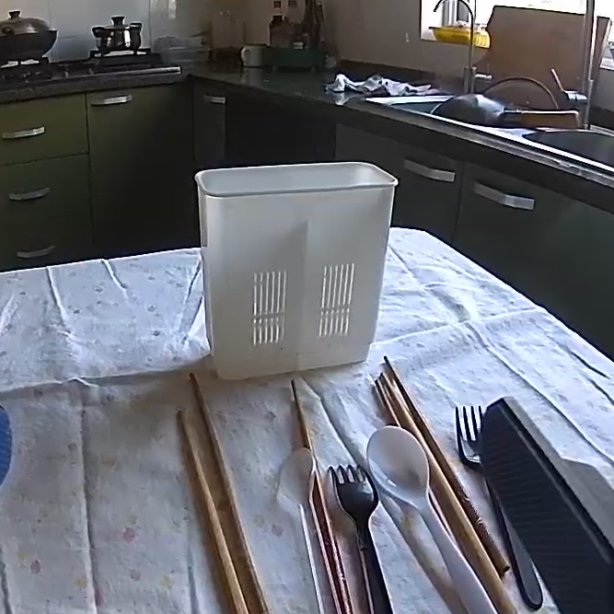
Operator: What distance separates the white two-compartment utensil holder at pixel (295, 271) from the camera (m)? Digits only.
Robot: 0.418
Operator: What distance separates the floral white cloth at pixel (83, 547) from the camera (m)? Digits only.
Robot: 0.289
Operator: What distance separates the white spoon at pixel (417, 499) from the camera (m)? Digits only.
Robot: 0.317
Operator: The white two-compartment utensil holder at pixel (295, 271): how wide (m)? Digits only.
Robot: 0.141
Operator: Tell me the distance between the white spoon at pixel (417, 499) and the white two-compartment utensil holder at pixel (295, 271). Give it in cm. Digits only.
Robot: 18.6
